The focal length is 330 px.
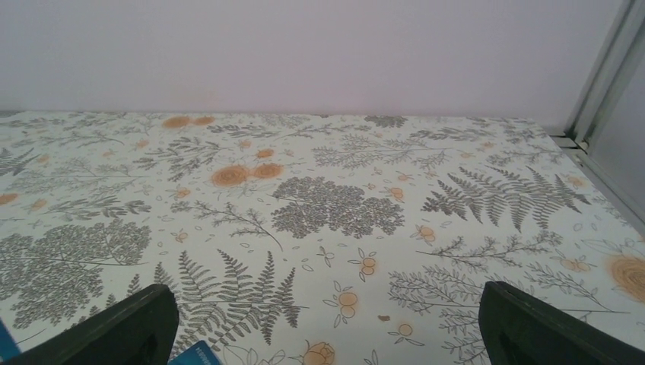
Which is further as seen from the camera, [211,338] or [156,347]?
[211,338]

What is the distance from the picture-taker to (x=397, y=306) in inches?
8.79

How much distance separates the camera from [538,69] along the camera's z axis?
0.412 metres

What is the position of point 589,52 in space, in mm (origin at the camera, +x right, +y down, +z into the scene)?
(323, -163, 394)

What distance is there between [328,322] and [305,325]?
1.5 centimetres

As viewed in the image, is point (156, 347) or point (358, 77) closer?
point (156, 347)

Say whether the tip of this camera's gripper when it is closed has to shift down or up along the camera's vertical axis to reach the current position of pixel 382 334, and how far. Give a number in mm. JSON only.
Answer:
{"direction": "down", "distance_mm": 61}

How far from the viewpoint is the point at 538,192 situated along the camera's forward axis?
31.7 centimetres

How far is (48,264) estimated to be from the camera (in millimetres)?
264

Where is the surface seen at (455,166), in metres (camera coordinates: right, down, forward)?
(0.145, -0.021, 0.357)

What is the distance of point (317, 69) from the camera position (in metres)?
0.441

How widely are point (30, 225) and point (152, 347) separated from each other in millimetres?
318

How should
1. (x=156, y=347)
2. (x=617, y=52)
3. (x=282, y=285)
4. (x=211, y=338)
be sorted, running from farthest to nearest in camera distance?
1. (x=617, y=52)
2. (x=282, y=285)
3. (x=211, y=338)
4. (x=156, y=347)

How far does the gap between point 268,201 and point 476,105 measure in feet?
1.055

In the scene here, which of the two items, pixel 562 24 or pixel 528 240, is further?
pixel 562 24

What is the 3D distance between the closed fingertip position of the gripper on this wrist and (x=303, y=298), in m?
0.144

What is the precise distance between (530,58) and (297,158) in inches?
12.49

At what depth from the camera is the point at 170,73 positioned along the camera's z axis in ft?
1.527

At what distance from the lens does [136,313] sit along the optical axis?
7.8 centimetres

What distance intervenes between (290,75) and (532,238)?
0.345 meters

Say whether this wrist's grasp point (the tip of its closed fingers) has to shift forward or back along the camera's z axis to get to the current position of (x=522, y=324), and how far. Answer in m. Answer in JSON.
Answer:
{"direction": "back", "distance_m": 0.019}

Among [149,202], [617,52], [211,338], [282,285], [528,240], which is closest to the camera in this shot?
[211,338]

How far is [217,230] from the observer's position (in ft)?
0.951

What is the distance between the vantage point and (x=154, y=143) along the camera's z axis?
425 millimetres

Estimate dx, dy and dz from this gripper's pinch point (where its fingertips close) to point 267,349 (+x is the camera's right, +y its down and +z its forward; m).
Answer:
(-0.037, 0.068, 0.107)

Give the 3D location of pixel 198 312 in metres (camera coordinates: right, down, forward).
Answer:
(-0.087, 0.088, 0.225)

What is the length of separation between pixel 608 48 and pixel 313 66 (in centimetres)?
35.5
